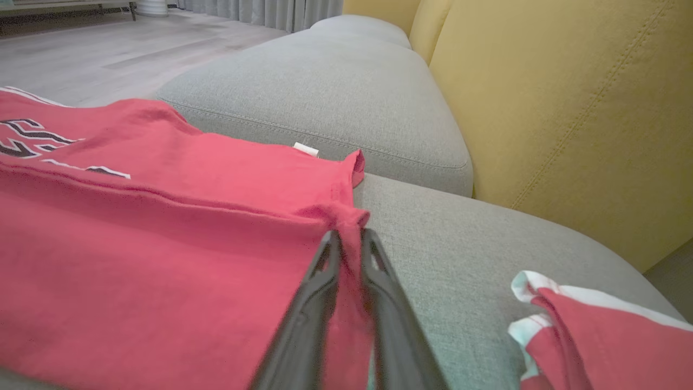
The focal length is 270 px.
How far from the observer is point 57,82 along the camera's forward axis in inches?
42.49

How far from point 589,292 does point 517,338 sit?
5.8cm

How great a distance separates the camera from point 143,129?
0.220 m

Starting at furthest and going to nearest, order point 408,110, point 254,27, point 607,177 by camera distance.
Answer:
1. point 254,27
2. point 408,110
3. point 607,177

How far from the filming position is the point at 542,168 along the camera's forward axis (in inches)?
13.76

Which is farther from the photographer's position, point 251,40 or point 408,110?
point 251,40

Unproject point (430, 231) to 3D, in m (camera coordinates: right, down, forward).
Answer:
(0.064, 0.011, 0.204)

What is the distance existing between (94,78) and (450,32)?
1551 millimetres

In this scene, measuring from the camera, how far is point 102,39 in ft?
5.335

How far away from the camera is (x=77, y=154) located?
0.179 meters

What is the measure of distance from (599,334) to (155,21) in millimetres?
3272

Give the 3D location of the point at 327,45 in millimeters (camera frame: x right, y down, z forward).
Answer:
(-55, -480, 740)

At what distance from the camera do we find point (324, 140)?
0.387 metres

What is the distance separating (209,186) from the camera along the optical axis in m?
0.181

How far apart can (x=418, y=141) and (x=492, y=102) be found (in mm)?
198

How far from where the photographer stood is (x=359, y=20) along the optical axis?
68.11 inches

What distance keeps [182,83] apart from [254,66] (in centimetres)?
13.0

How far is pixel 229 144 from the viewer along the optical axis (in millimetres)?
243

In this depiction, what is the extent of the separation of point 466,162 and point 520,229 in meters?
0.207

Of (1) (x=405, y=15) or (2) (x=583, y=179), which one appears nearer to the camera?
(2) (x=583, y=179)

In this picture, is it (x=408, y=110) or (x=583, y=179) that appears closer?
(x=583, y=179)

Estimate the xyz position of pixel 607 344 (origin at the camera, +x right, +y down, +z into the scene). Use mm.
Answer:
(106, 52, 103)

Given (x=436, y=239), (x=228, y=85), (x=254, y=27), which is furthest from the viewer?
(x=254, y=27)
